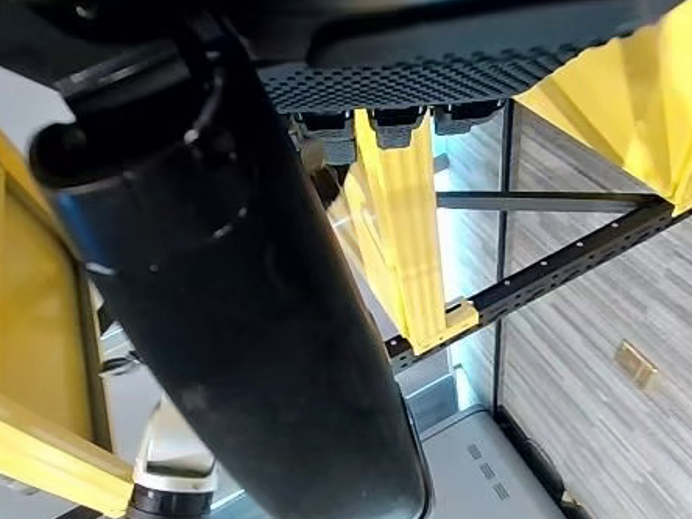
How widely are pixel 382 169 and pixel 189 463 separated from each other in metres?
0.241

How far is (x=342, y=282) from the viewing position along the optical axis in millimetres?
68

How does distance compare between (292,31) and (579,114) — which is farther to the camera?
(579,114)

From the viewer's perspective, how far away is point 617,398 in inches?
47.84

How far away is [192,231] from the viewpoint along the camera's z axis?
0.054 meters

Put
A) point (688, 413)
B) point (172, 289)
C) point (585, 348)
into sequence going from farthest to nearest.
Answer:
1. point (585, 348)
2. point (688, 413)
3. point (172, 289)

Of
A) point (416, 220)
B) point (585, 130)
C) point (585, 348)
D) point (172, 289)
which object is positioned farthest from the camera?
point (585, 348)

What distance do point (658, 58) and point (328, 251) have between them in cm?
59.9

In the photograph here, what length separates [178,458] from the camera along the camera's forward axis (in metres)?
0.296

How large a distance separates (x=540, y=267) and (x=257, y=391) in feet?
1.841

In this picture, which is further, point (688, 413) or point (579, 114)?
point (688, 413)

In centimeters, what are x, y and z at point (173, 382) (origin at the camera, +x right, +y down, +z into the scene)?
(-2.4, 1.7, 6.4)

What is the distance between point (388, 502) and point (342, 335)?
0.039 meters

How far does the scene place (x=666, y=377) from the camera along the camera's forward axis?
1010mm

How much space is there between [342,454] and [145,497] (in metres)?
0.276

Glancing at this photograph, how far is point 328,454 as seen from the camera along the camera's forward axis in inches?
2.93

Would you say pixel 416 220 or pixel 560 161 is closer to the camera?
pixel 416 220

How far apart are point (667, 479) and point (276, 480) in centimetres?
144.3

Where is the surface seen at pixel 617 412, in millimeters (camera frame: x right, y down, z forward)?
(726, 409, 1243)

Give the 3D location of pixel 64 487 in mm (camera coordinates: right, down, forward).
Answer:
(-271, 219, 443)

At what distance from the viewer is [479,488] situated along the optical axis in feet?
6.021

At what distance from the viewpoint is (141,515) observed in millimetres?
286

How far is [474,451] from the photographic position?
1953 millimetres
